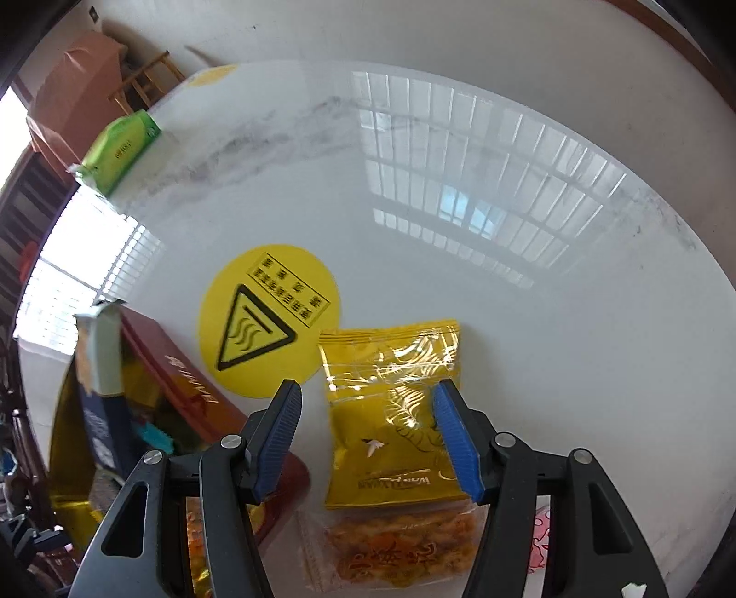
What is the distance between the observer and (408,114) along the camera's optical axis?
209 mm

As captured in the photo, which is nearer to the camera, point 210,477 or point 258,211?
point 210,477

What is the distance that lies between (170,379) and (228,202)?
0.151 m

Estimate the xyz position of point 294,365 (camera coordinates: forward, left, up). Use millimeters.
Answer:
(149, 39, -29)

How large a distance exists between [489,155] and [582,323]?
0.145 m

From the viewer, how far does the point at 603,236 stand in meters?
0.154

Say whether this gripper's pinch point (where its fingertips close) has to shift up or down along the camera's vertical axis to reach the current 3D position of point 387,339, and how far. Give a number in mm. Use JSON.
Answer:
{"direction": "up", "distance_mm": 23}

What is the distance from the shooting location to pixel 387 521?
102mm

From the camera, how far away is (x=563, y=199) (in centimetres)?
16.6

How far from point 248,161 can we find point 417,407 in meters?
0.236

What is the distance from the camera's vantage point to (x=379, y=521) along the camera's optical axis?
103 millimetres

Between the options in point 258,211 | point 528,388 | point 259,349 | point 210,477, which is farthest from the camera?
point 258,211

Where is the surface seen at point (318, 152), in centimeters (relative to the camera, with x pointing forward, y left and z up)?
(20.2, 3.9, 13.0)

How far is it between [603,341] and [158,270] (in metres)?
0.331

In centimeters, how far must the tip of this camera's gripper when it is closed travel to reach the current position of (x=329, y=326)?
4.4

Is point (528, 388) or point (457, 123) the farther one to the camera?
point (457, 123)

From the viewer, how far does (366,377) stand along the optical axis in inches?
5.16

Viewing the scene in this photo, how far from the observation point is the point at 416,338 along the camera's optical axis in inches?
5.49

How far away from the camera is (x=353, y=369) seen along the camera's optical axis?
0.441 ft

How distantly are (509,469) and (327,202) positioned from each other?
0.182 metres

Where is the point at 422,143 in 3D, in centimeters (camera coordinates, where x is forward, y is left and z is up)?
(19.4, -4.5, 13.4)

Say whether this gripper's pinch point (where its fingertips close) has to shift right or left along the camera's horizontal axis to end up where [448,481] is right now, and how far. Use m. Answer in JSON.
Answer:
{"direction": "right", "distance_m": 0.035}

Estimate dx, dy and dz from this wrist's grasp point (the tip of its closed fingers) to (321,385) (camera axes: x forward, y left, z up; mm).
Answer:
(15, 25, -2)

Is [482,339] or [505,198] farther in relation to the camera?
[505,198]

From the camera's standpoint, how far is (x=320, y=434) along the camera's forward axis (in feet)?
0.445

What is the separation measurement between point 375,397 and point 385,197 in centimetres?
12.8

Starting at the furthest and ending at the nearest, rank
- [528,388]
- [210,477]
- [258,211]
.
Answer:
1. [258,211]
2. [528,388]
3. [210,477]
